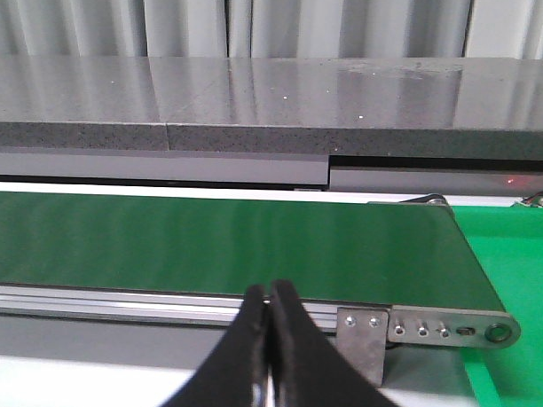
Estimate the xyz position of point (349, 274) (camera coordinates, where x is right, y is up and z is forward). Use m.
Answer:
(0.057, -0.052, 0.323)

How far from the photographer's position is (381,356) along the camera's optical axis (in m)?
0.306

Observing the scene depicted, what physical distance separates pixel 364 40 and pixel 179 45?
0.496 metres

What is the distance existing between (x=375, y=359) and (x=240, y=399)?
0.266 meters

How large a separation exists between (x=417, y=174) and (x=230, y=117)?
0.268m

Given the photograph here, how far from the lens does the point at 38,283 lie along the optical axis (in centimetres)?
31.6

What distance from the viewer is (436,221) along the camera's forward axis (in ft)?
1.289

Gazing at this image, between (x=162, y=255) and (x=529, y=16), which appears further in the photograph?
(x=529, y=16)

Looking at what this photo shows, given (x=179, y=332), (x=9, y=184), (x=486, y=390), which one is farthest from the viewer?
(x=9, y=184)

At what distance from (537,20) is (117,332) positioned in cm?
113.6

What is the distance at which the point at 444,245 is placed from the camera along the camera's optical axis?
0.357 meters

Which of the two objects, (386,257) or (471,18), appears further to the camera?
(471,18)

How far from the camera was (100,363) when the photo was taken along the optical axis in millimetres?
341

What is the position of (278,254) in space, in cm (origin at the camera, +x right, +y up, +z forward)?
(0.5, -4.1, 34.7)

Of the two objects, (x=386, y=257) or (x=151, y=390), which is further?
(x=386, y=257)

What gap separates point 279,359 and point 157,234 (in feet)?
1.006

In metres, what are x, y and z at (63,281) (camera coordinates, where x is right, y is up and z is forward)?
(-0.151, -0.057, 0.318)

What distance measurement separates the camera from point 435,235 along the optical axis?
1.219 ft

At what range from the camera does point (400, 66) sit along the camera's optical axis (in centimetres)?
97.8

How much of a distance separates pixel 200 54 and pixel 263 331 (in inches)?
46.22

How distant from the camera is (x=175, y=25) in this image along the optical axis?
116.3cm

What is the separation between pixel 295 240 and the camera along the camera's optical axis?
36.5 cm

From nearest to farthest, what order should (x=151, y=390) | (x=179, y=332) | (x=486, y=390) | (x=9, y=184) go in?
(x=486, y=390) → (x=151, y=390) → (x=179, y=332) → (x=9, y=184)
